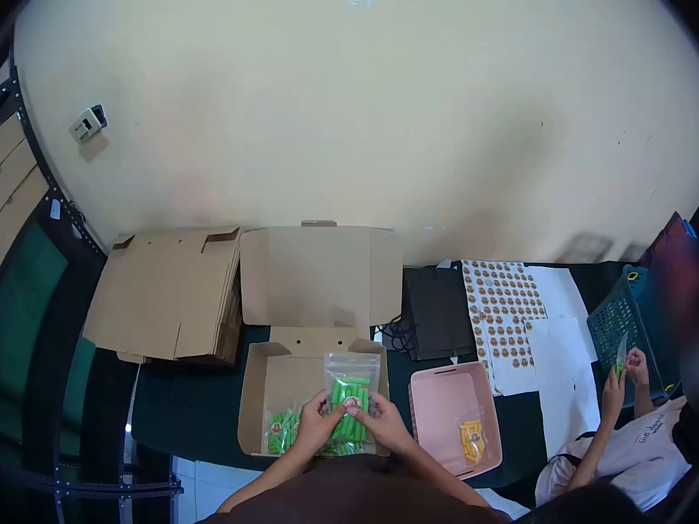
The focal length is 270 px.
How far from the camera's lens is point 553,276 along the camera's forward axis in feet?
3.076

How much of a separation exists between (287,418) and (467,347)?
551 mm

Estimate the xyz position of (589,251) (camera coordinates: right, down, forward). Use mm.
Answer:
(1184, -57, 920)

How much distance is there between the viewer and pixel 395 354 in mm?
731

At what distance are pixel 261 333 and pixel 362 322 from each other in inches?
12.29

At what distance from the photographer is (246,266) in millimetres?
747

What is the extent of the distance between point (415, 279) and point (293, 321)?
42.1 centimetres

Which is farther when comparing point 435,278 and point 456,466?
point 435,278

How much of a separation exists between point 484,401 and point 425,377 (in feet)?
0.652

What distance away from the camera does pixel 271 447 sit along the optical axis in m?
0.541

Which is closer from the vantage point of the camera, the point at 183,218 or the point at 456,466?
the point at 456,466

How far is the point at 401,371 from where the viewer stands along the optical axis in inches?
27.51

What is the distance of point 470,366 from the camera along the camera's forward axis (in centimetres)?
69.0

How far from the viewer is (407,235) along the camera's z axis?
2.663ft

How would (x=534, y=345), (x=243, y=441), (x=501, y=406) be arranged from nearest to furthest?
1. (x=243, y=441)
2. (x=501, y=406)
3. (x=534, y=345)

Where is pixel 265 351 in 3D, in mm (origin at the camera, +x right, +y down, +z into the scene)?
(-233, 246, 686)

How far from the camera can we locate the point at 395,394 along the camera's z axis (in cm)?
66.3

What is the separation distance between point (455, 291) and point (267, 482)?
2.567 feet

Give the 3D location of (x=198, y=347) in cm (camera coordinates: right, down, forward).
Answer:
(-32.0, 18.2, 48.4)

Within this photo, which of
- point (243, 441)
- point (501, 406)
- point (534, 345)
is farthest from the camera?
point (534, 345)

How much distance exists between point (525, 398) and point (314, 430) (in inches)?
26.10

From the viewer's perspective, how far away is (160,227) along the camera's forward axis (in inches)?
27.08
